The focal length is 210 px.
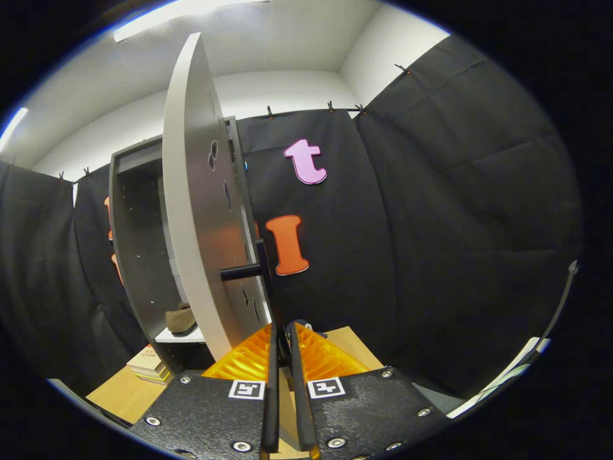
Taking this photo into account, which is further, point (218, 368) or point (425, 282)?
point (425, 282)

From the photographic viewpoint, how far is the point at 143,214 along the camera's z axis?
511mm

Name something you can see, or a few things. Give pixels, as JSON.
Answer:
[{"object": "shoe cabinet door", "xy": [196, 211]}]

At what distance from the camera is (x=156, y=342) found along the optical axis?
374 mm

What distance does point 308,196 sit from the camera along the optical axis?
85.9 cm

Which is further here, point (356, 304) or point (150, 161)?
point (356, 304)

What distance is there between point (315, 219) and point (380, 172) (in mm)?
396

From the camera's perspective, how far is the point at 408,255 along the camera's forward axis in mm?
829

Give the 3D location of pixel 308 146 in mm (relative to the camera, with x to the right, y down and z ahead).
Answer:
(19, -423, 862)

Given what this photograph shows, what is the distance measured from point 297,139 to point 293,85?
64.7cm

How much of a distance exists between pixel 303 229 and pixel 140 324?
703 mm

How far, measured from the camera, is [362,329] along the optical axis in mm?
862

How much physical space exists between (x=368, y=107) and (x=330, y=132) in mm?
260

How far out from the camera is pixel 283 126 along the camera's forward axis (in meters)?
0.853

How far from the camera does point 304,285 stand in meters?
0.845

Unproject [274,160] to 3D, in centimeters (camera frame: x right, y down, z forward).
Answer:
(-12.8, -34.3, 84.7)

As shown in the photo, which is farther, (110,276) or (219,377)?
(110,276)

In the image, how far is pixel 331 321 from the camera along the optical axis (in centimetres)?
85.2
